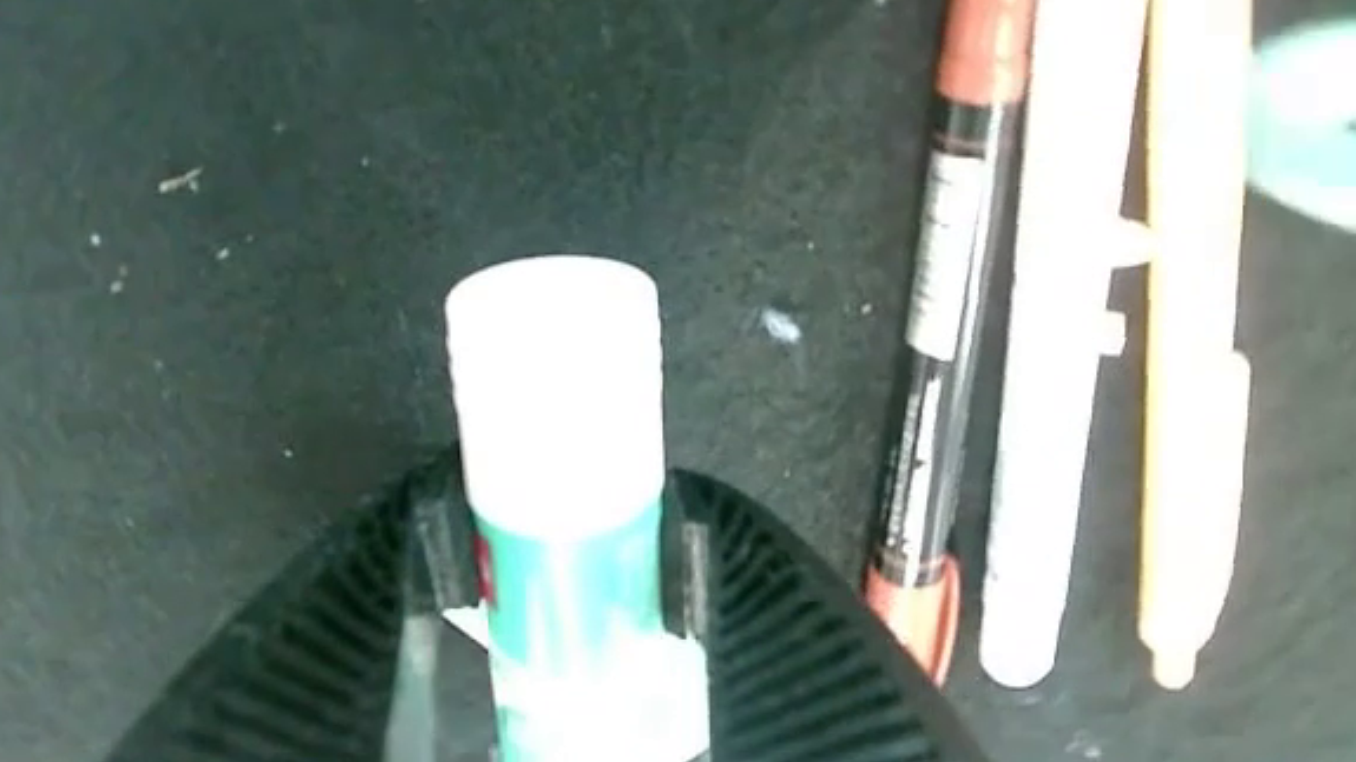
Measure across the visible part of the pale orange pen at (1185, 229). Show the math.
Real size ~ 1.2 cm
Edges: (1149, 229), (1241, 230)
Apparent size = sqrt((1241 - 1149)**2 + (230 - 229)**2) = 92 px
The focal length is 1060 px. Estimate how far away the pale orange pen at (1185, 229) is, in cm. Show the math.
Distance = focal length * real size / apparent size = 1060 * 1.2 / 92 = 13.8 cm
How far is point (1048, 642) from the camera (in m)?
0.180
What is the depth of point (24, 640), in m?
0.189
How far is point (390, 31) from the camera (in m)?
0.145
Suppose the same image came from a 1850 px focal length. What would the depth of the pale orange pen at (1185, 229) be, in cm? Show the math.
Distance = focal length * real size / apparent size = 1850 * 1.2 / 92 = 24.1 cm
